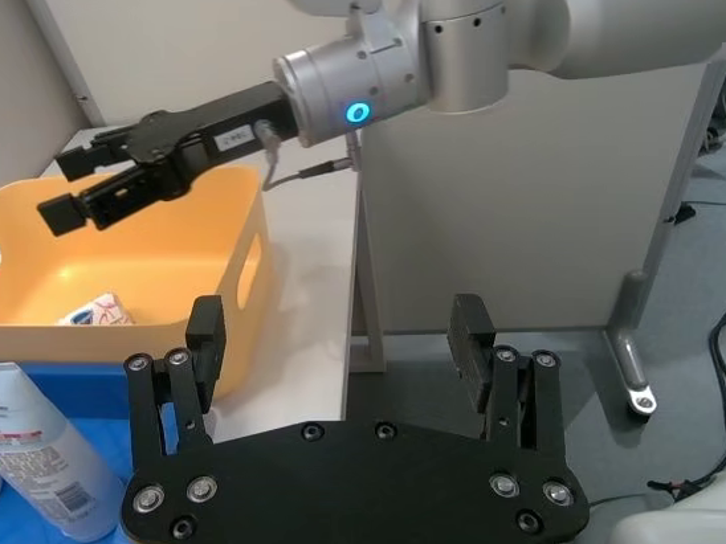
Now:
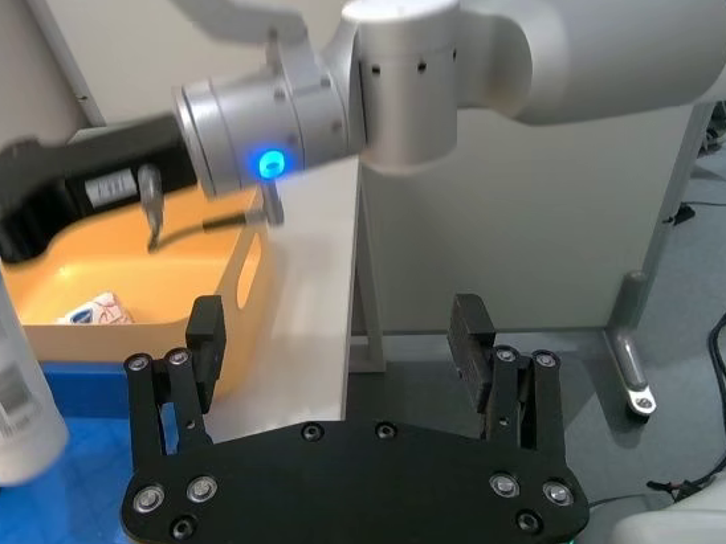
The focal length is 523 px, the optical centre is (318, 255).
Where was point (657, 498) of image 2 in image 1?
[658, 498]
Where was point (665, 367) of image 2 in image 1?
[666, 366]
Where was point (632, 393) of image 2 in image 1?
[633, 393]
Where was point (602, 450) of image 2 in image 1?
[602, 450]
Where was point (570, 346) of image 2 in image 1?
[570, 345]
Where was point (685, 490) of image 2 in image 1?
[686, 490]
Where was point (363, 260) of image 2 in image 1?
[363, 260]
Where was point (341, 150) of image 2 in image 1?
moved
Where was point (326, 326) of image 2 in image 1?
[326, 327]
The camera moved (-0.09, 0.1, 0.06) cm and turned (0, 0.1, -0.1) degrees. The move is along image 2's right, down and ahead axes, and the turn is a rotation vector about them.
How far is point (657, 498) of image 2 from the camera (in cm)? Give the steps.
In image 1: (658, 498)
Lens distortion: small
Corrected for the turn = (658, 498) rotated by (0, -0.1, 0.1) degrees = (656, 498)
Shift in x = 656 - 657 = -1 px, too small to triangulate
Estimated depth ≈ 91.6 cm
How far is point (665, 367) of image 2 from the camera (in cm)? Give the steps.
In image 1: (666, 366)
Lens distortion: small
Corrected for the turn = (666, 366) rotated by (0, -0.1, 0.1) degrees = (664, 366)
Shift in x = 664 - 665 = -1 px, too small to triangulate
Estimated depth ≈ 112.2 cm
